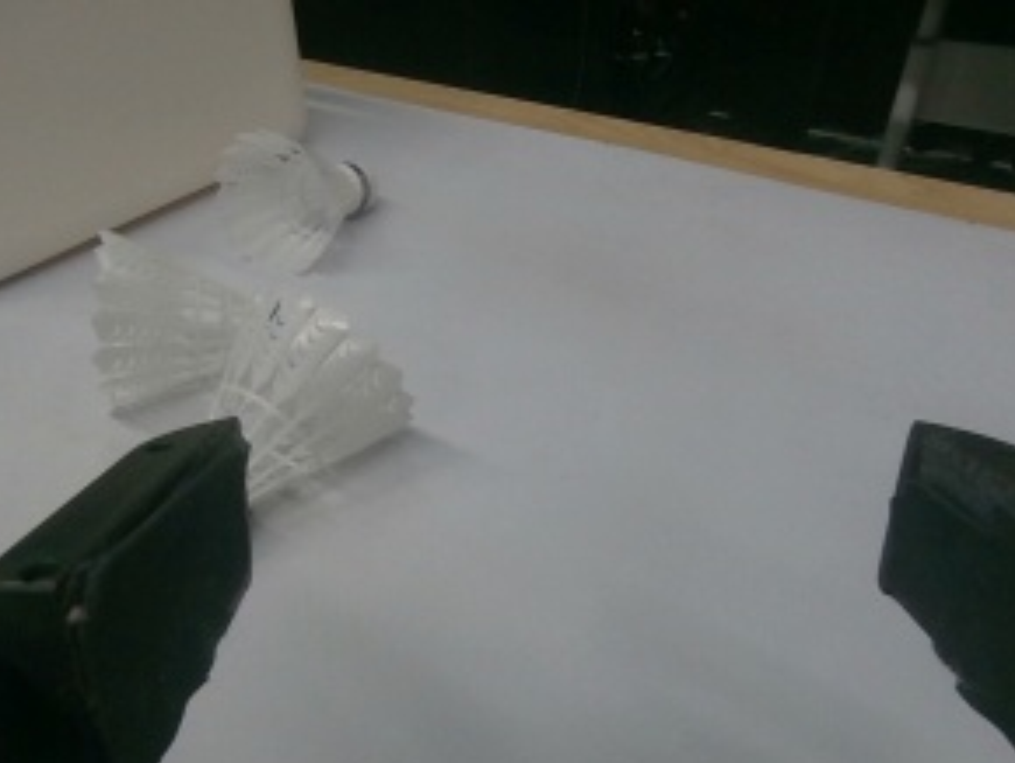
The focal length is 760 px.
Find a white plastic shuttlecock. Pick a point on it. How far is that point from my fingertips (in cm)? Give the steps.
Where the fingertips would meet: at (548, 464), depth ≈ 11.2 cm
White plastic shuttlecock: at (292, 194), depth ≈ 36.8 cm
Forward = object depth − fingertip depth = 36.8 − 11.2 = 25.6 cm
Right of the fingertips ≈ -10.4 cm
Down from the fingertips ≈ -11.6 cm
Distance = √(forward² + right² + down²) = √(25.6² + (-10.4)² + (-11.6)²) = 30.0 cm
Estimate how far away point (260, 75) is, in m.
0.418
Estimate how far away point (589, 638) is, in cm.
19.9
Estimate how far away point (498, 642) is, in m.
0.200
